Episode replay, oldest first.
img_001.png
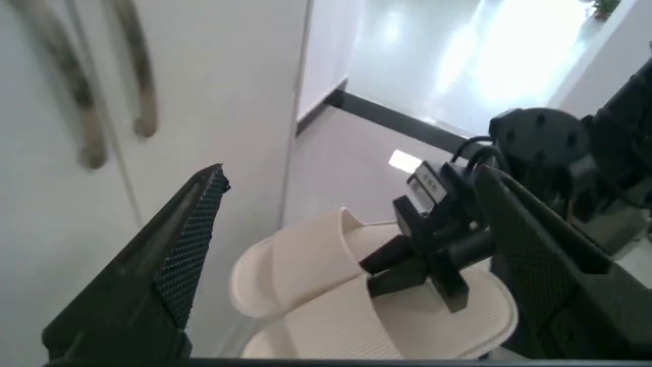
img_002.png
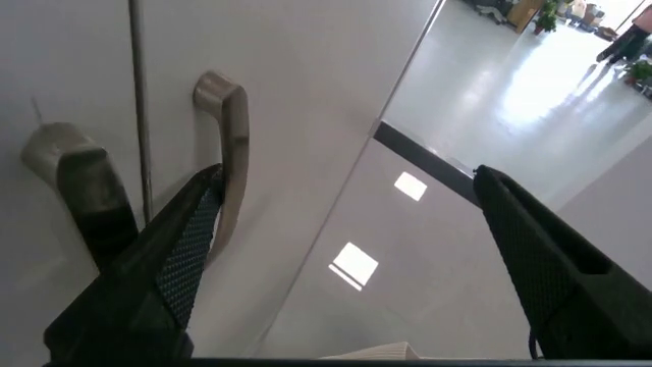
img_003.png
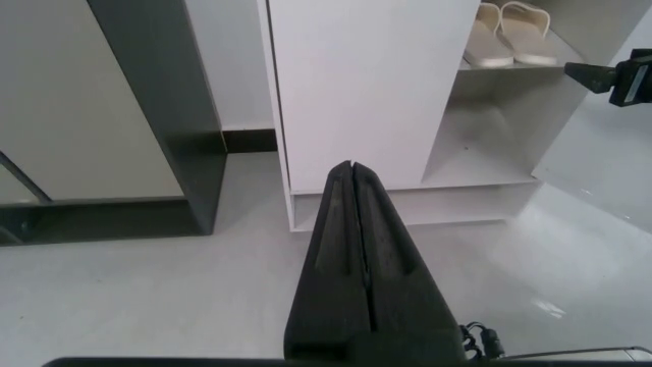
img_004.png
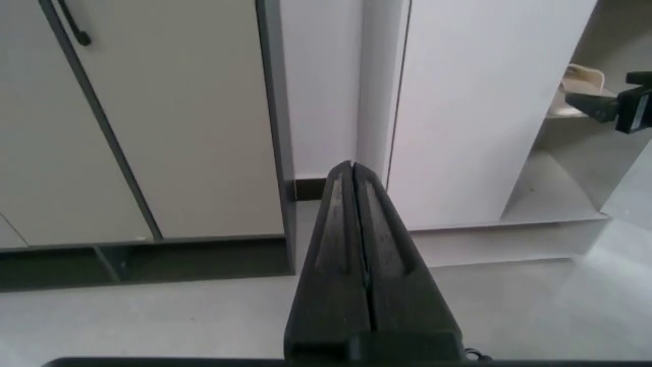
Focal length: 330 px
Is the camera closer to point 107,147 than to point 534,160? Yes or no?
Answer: yes
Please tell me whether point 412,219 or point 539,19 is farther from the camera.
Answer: That's point 412,219.
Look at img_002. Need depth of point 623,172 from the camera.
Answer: Depth: 109.0 cm.
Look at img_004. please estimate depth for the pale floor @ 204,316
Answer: The depth is 67.4 cm.
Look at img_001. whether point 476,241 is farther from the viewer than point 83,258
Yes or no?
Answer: yes
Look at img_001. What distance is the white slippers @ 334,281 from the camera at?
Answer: Depth: 29.7 cm.
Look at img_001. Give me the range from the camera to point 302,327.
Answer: Approximately 27.1 cm.
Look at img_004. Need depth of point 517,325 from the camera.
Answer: Estimated at 67.1 cm.
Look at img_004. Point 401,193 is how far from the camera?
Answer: Depth: 62.9 cm.
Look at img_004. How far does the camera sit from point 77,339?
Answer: Point 77,339 sits about 63.8 cm away.
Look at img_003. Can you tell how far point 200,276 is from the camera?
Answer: Point 200,276 sits about 66.3 cm away.
